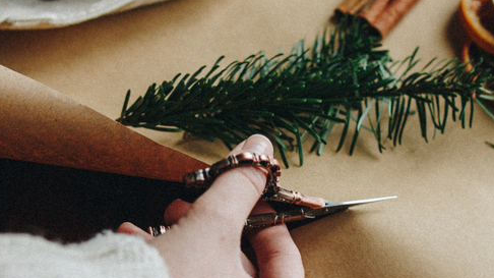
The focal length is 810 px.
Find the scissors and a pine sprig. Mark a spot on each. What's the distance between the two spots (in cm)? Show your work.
Scissors: pixel (271, 192), depth ≈ 32.5 cm
Pine sprig: pixel (315, 94), depth ≈ 34.7 cm
Offset in the image plane ≈ 4.5 cm
Depth offset = 34.7 − 32.5 = 2.2 cm
Total distance = √(offset in the image plane² + depth offset²) = √(4.5² + 2.2²) = 5.0 cm
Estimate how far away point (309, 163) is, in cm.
36.4
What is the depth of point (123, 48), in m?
0.398
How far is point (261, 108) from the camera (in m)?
0.344
